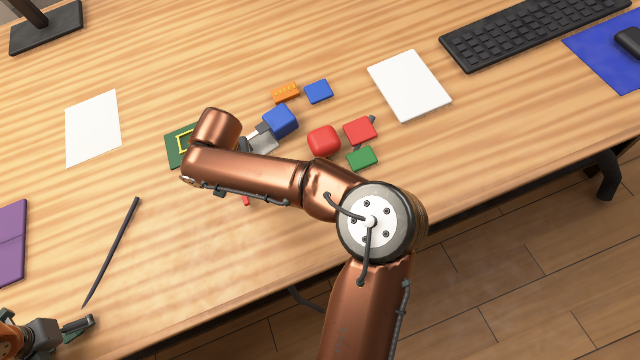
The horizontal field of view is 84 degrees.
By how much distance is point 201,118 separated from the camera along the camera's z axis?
62.9cm

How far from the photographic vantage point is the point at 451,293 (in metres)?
1.43

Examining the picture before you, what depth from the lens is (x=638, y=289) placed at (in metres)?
1.33

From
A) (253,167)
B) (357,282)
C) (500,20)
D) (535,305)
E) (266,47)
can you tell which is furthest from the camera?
(535,305)

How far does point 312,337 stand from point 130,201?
0.89m

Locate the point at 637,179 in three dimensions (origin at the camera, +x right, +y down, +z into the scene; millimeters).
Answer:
(1339, -2, 1510)

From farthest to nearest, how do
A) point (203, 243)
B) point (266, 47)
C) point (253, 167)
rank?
point (266, 47) > point (203, 243) > point (253, 167)

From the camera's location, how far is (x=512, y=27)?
1.00 meters

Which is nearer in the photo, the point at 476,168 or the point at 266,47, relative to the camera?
the point at 476,168

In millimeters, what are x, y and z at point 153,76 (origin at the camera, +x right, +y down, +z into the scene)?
(-553, -344, 1190)

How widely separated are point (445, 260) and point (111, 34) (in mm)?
1576

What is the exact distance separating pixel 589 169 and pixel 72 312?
1893 mm

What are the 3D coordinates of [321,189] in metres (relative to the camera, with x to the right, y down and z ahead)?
(0.002, 0.013, 0.481)

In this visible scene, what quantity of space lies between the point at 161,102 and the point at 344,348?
38.72 inches

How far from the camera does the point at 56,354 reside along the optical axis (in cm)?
82.4

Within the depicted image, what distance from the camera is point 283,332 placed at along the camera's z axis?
1475mm

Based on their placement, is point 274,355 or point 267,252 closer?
point 267,252

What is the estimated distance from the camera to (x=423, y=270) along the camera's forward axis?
4.893 feet

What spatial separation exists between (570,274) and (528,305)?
211 millimetres

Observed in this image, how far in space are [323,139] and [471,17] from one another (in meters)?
0.61

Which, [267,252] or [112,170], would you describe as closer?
[267,252]

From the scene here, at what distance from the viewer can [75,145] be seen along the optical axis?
1.10 m

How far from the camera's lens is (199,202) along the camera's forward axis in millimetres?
942
